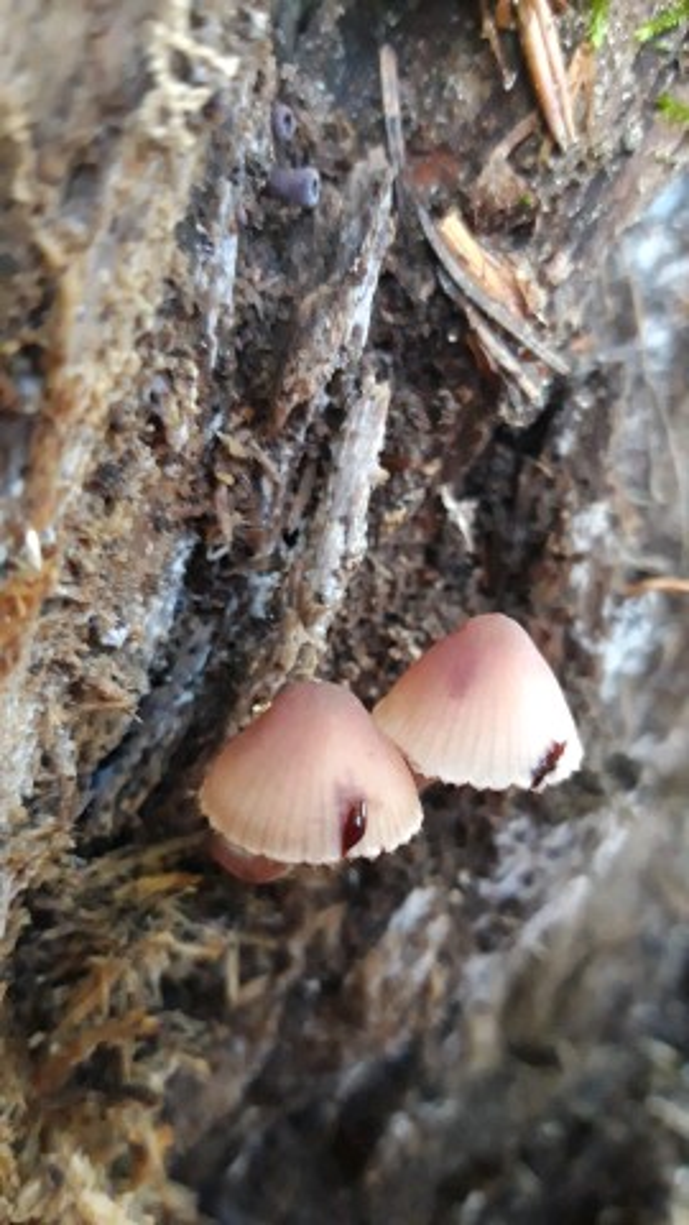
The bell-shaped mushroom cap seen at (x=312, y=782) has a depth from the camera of 15.9 cm.
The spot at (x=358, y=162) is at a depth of 16.0 cm.
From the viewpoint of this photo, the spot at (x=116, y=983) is 17.6 cm away.
